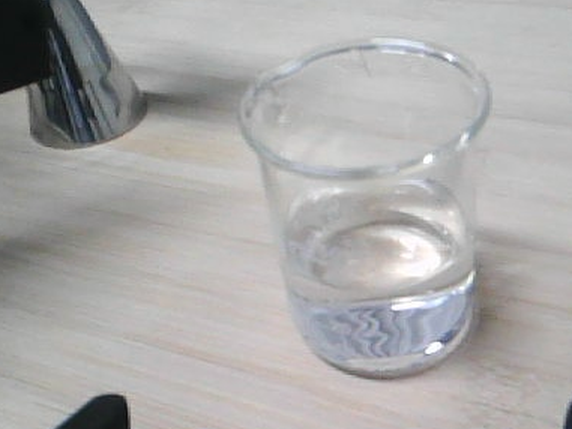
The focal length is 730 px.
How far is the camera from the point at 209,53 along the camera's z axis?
0.298 meters

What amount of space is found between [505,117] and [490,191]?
3.9cm

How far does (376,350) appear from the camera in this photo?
16.5 centimetres

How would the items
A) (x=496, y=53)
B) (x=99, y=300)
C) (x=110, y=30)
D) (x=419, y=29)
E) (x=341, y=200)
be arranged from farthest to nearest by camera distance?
(x=110, y=30) → (x=419, y=29) → (x=496, y=53) → (x=99, y=300) → (x=341, y=200)

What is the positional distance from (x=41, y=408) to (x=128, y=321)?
0.029m

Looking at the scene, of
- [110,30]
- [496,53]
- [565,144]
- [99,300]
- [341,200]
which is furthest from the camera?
[110,30]

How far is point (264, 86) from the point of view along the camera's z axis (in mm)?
155

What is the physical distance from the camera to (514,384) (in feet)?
0.509

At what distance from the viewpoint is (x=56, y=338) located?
188mm

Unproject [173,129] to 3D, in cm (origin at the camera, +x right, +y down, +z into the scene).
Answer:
(-3.8, -2.9, 25.8)

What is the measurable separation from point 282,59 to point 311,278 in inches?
5.82

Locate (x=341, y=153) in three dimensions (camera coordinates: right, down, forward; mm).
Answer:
(13, -14, 167)

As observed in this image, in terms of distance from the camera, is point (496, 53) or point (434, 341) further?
point (496, 53)

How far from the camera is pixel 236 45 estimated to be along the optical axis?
301 mm

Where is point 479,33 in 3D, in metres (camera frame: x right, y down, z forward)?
(0.074, -0.070, 0.281)

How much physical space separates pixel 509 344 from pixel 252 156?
0.108 meters

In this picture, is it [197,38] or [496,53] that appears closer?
[496,53]

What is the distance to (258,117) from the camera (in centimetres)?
15.4

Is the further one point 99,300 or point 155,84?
point 155,84

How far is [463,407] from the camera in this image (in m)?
0.153

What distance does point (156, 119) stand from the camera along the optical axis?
0.264m

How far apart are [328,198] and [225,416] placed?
0.057 meters

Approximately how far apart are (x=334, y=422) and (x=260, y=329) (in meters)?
0.034
